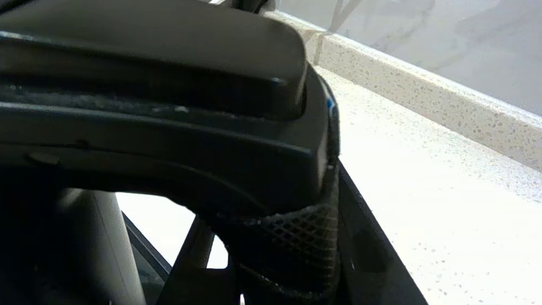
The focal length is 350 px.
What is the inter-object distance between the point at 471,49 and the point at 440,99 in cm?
6.0

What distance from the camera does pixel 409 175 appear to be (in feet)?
1.119

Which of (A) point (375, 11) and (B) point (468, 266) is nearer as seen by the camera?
(B) point (468, 266)

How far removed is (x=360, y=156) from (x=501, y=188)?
133mm

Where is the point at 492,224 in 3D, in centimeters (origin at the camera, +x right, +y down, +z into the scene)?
(18.4, 6.0, 30.0)

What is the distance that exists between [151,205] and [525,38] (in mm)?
389

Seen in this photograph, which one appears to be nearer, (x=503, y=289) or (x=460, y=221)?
(x=503, y=289)

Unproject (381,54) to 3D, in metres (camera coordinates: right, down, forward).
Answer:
(0.140, -0.125, 0.468)

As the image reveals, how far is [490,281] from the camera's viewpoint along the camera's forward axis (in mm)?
249

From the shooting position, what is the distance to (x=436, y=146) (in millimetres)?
389

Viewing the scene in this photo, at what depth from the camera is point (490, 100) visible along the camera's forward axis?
393 mm

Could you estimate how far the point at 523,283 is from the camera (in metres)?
0.253

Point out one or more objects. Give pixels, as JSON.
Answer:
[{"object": "lid", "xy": [133, 44]}]

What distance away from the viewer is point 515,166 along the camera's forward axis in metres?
0.374

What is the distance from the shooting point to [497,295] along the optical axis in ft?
0.786

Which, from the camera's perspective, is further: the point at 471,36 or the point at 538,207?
the point at 471,36

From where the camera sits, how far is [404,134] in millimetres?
401

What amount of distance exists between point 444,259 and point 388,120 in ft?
0.649
